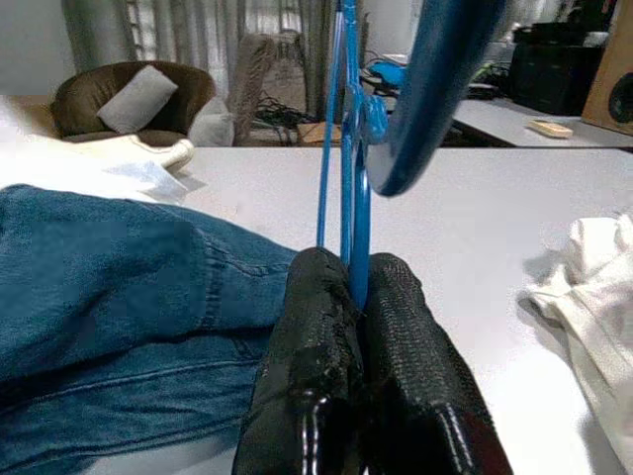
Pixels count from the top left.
Query: For this image, determine the depth of the surface at <585, 330>. No need to be exact.
Result: approx. 27 centimeters
Query: Find the distance between the surface at <74, 298> and the camera. No need to be exact.
Result: approx. 18 centimeters
Query: Of the surface at <555, 410> and the surface at <577, 286>, which is a longer way from the camera?
Result: the surface at <577, 286>
Query: Checking: how far is the surface at <606, 51> from my camera right now? No need to be exact.
Result: approx. 95 centimeters
Query: What depth would a depth sensor at the camera report for the surface at <493, 323>? No need to be exact.
Result: approx. 29 centimeters
Query: please estimate depth for the surface at <124, 247>
No need to be exact.
Result: approx. 19 centimeters
Query: Estimate the distance that separates the surface at <577, 286> and the surface at <124, 247>. No need to be exact.
Result: approx. 30 centimeters
